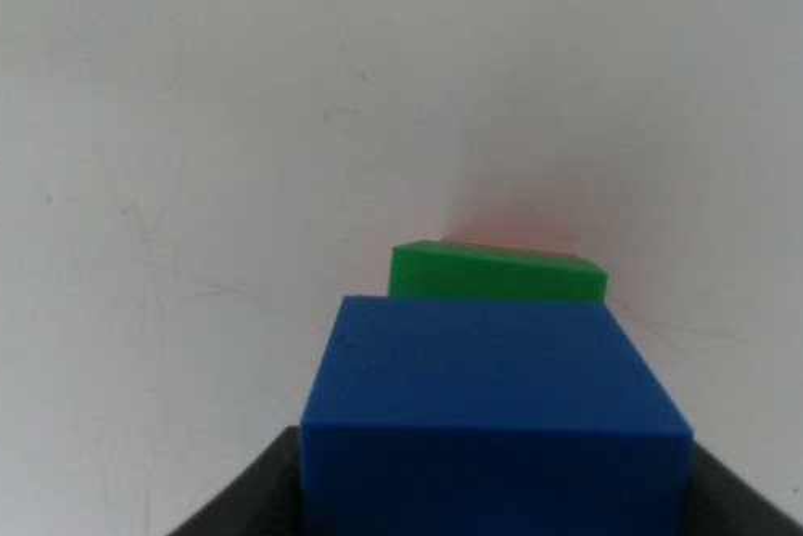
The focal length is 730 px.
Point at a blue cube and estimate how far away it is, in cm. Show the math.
Location: (498, 435)
Opposite edges: (301, 437), (691, 437)
Apparent span = 691 - 301 = 390 px
Actual span ~ 5.1 cm
Depth = focal length * actual span / apparent span = 730 * 5.1 / 390 = 9.5 cm
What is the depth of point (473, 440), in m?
0.09
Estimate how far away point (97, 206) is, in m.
0.27
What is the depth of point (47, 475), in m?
0.28
